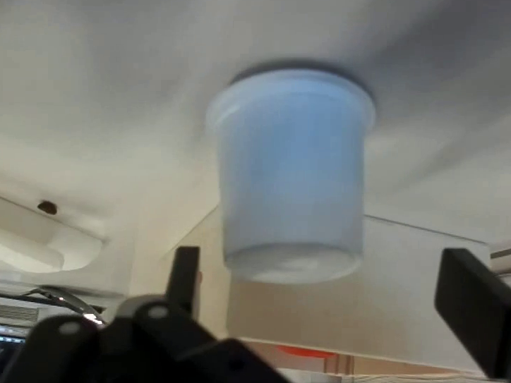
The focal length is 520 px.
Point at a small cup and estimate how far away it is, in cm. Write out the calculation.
Position in the image: (291, 174)
Edge pixels: (290, 63), (290, 283)
Size in pixels = 283 - 63 = 220 px
Physical size ≈ 6.3 cm
Depth = focal length × physical size / size in pixels = 520 × 6.3 / 220 = 14.9 cm
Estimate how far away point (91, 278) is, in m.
0.44
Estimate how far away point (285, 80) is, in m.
0.14
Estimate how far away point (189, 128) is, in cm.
17.5
